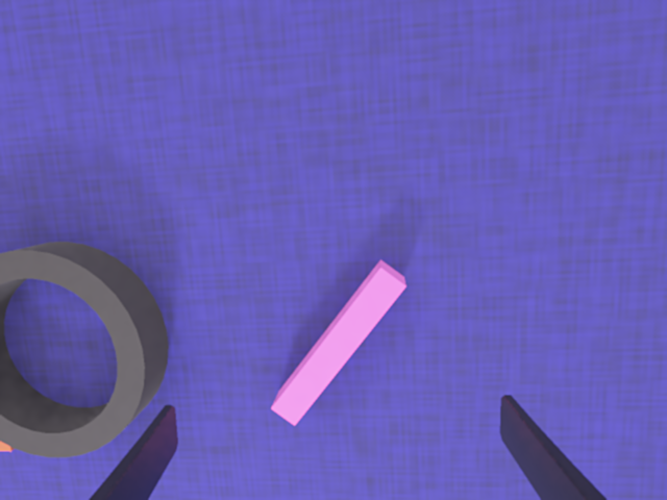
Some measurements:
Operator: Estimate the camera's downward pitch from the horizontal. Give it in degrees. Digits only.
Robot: 78
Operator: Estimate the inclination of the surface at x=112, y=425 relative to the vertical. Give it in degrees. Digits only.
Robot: 90
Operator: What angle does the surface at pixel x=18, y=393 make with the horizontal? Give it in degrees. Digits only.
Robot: 90
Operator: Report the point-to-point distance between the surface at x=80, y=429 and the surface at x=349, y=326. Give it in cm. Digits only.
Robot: 13.7
